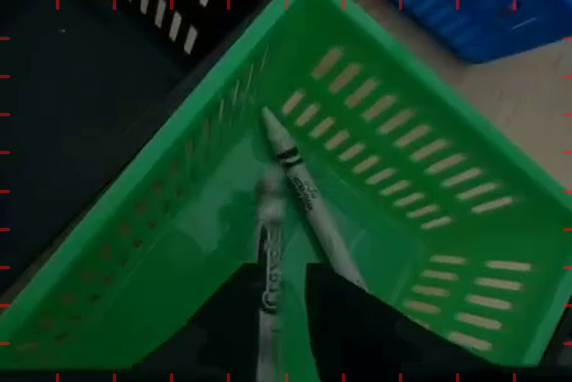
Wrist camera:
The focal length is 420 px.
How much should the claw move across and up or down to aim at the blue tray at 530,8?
For a straight-on approach to the blue tray at 530,8, shift the end effector 8.6 cm right and 7.1 cm up.
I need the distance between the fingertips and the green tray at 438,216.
The gap from the gripper tips to the green tray at 438,216 is around 7.6 cm.
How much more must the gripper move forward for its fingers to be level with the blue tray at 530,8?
For the fingertips to be even with the blue tray at 530,8, the arm must advance 5.9 cm.
